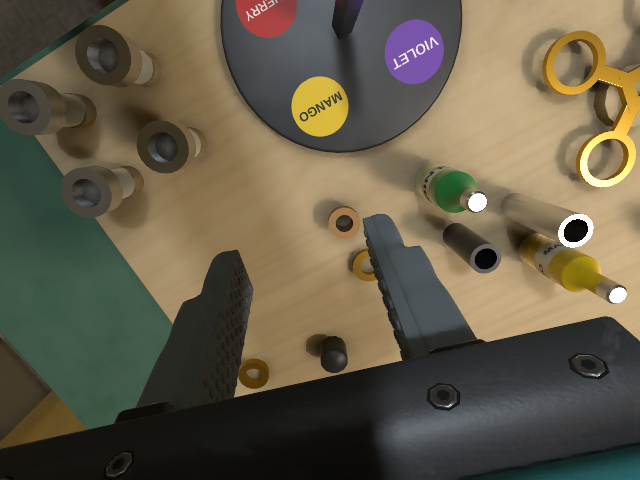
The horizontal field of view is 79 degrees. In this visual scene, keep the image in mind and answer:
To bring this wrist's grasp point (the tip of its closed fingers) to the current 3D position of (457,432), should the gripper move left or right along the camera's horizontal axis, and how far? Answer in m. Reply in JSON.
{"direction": "right", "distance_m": 0.024}

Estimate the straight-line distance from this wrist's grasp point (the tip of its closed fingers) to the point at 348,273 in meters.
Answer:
0.237

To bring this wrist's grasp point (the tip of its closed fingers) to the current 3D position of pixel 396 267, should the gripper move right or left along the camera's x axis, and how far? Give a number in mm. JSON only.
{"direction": "right", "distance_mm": 27}

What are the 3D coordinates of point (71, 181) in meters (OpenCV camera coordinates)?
(-0.186, -0.044, 0.289)

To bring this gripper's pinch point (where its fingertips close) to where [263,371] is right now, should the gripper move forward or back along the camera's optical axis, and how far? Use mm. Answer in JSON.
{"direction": "forward", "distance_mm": 255}

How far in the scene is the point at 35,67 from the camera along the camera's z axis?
330mm

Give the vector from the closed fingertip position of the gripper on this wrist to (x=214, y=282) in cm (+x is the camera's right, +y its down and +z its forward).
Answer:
(-3.0, 0.8, -2.3)

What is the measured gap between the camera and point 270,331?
1.323ft

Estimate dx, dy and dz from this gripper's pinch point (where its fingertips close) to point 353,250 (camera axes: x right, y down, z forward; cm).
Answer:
(3.8, 0.4, 22.7)

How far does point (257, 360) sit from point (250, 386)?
0.030 m

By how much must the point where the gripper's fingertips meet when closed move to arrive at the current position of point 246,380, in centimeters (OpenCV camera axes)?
(-7.2, 14.3, 25.8)

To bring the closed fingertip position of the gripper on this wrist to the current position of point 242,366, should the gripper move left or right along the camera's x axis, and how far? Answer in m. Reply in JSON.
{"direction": "left", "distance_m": 0.076}

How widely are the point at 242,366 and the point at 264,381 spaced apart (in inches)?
1.14

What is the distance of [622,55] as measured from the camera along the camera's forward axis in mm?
332

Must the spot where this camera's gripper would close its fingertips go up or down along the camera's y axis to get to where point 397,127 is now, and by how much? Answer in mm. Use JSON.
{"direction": "up", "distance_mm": 103}

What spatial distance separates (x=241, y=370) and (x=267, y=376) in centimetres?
2.8

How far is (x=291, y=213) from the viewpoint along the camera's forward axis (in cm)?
36.8

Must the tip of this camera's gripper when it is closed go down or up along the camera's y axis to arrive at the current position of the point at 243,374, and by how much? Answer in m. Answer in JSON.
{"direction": "down", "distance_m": 0.136}

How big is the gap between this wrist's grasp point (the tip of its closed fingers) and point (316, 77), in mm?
220

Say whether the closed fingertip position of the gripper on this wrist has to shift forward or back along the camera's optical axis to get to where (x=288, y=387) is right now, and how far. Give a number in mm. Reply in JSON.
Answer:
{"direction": "back", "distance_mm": 87}
